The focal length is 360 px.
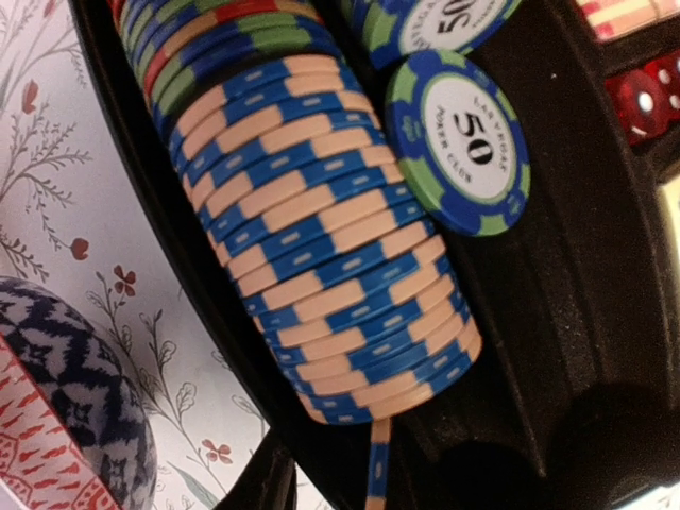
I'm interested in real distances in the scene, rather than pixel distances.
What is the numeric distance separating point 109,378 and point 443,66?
4.40 inches

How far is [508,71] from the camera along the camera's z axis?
68 mm

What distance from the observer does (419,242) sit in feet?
0.175

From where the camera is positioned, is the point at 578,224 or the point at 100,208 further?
the point at 100,208

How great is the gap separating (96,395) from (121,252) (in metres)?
0.054

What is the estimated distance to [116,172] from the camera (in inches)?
4.16

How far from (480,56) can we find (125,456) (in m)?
0.132

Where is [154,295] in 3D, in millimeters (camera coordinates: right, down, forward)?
(-62, 16, 113)

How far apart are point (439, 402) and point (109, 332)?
0.122m

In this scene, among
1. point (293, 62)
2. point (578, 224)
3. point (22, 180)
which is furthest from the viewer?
point (22, 180)

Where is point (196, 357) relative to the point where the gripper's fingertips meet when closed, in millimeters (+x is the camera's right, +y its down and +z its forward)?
(-49, -15, 21)

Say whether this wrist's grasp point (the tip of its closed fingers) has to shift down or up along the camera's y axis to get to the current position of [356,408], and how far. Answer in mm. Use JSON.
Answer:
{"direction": "up", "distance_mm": 26}

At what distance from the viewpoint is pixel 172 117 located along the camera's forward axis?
0.052 metres

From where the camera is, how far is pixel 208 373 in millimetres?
115

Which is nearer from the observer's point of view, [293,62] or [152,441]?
[293,62]

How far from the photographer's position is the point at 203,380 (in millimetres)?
116

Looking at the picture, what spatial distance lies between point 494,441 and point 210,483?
120 mm

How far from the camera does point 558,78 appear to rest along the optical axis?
0.205ft

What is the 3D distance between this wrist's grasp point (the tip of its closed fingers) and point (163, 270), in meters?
0.075

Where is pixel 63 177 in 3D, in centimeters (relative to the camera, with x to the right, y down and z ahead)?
(-10.6, -2.8, 11.1)

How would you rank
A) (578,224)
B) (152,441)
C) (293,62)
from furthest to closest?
(152,441) > (578,224) > (293,62)

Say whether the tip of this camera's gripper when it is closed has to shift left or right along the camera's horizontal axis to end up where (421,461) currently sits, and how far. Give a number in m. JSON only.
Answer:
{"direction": "right", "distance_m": 0.018}

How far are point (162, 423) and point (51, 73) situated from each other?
0.152m

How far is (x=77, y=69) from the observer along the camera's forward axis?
10.1 cm

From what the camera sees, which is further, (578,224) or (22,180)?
(22,180)

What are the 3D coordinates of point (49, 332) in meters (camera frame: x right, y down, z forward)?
(-0.075, 0.021, 0.073)

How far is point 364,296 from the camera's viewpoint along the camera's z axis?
5.1cm
